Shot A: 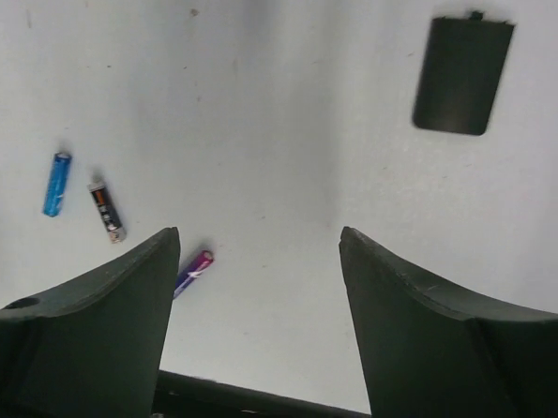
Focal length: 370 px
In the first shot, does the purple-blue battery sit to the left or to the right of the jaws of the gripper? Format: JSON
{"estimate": "left"}

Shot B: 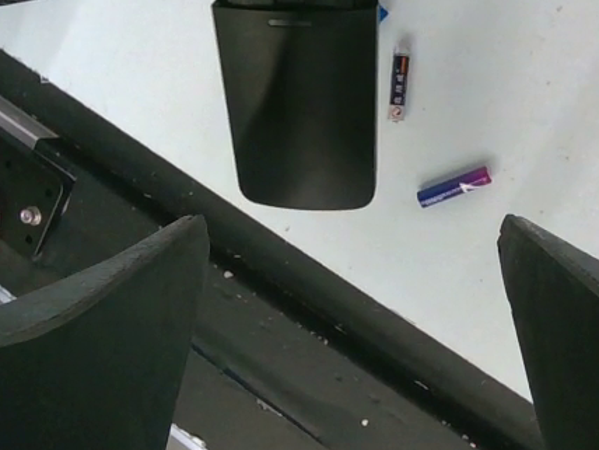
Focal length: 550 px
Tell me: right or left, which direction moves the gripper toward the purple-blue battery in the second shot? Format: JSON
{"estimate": "right"}

